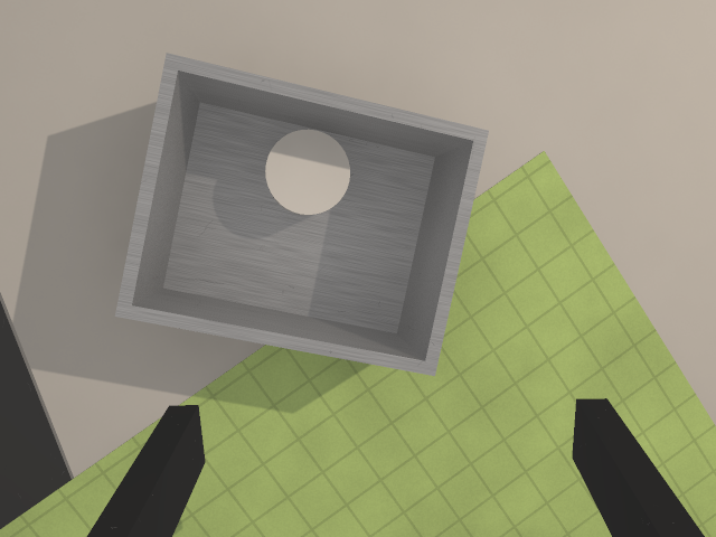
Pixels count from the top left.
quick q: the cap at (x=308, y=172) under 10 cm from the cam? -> nope
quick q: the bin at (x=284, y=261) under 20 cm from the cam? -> nope
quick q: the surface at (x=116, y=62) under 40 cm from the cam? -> yep
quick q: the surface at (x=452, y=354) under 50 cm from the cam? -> yep
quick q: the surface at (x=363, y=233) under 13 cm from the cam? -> nope
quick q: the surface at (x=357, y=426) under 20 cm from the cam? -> nope
